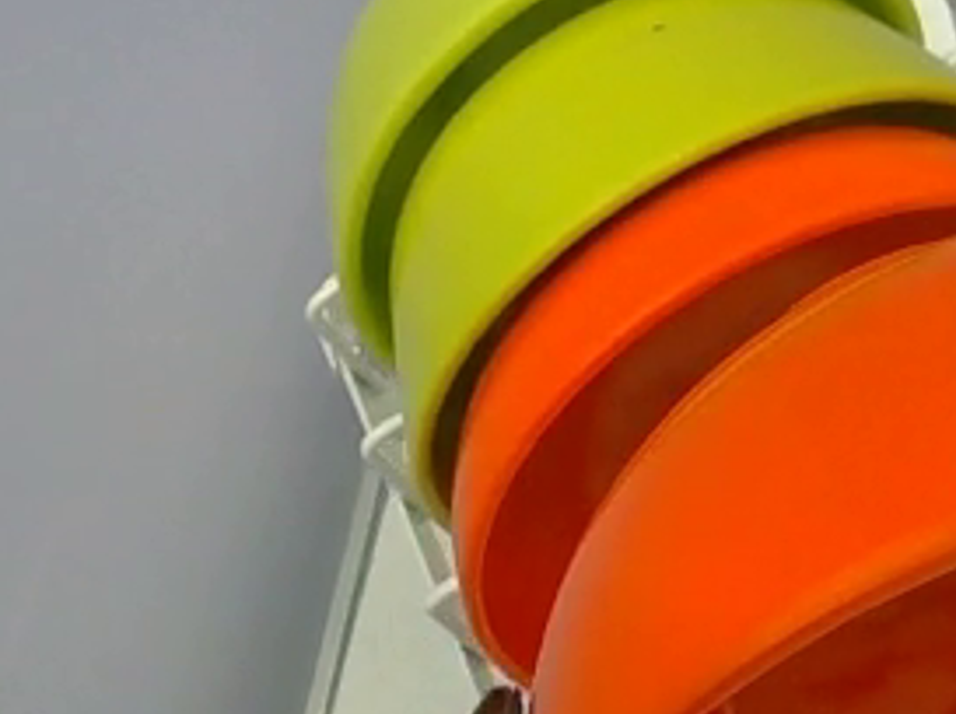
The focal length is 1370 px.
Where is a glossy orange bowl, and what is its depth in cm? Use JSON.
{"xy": [719, 253], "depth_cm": 16.8}
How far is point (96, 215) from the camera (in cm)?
49.8
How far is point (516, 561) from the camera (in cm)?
19.7
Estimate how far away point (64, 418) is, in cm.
49.1
